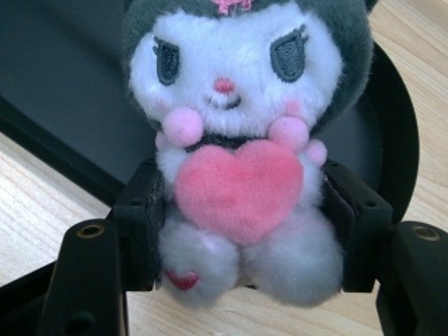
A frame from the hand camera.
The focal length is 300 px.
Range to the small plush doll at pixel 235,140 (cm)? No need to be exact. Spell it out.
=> Seven centimetres.
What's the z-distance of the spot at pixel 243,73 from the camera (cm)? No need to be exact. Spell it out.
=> Seven centimetres.
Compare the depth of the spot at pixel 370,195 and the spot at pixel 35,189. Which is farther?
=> The spot at pixel 35,189.
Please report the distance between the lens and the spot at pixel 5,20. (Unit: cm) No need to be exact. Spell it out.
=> Seventeen centimetres.
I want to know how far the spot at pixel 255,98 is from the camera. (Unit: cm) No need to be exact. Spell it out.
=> Seven centimetres.
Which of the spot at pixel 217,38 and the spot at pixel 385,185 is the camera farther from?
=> The spot at pixel 385,185.
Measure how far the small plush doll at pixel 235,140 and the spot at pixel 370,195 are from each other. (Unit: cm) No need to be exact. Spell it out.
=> Four centimetres.
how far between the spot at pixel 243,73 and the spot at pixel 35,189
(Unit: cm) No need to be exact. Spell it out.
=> Fifteen centimetres.
